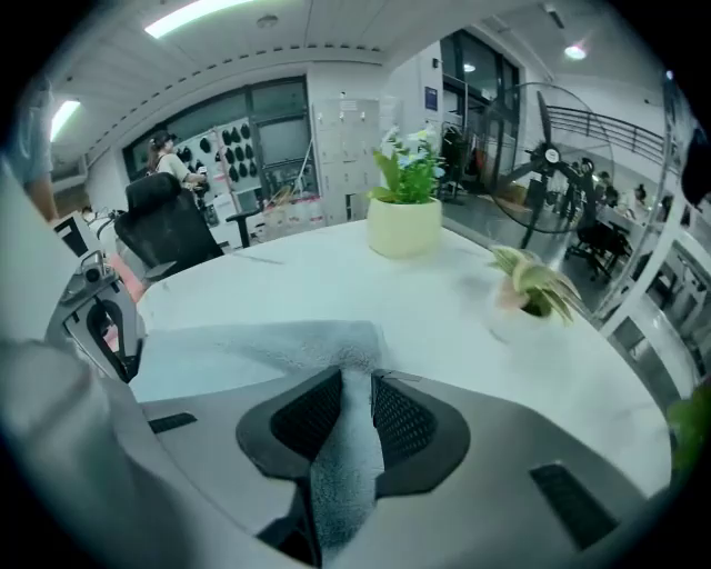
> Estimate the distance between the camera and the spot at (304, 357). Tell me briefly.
12.7 centimeters, roughly.
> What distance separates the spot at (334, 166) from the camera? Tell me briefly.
About 201.4 centimeters.
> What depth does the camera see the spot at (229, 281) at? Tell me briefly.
I'd say 23.0 centimeters.
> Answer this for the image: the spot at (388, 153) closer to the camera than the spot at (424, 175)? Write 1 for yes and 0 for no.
0
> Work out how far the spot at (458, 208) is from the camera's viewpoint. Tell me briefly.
Roughly 225.1 centimeters from the viewpoint.
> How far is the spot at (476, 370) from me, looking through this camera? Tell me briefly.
Maybe 11.0 centimeters.
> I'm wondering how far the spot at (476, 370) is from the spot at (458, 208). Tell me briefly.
~293.0 centimeters
